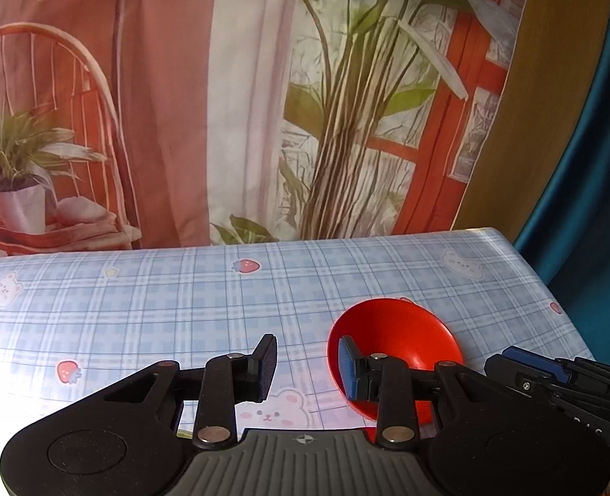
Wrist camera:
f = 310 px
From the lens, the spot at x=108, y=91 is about 27cm away.
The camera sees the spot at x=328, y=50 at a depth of 30cm.
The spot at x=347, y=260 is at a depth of 37cm.
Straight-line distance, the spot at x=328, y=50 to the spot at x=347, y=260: 24cm.
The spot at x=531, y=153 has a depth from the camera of 42cm.
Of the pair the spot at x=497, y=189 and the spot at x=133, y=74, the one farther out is the spot at x=497, y=189.
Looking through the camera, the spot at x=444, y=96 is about 34cm away.
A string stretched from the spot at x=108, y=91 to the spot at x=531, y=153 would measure 63cm.
